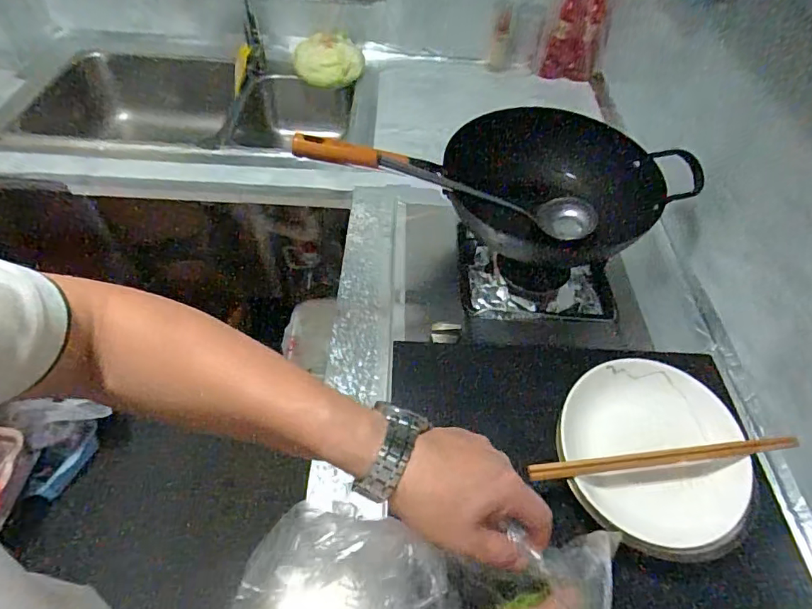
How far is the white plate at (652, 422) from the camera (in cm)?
49.4
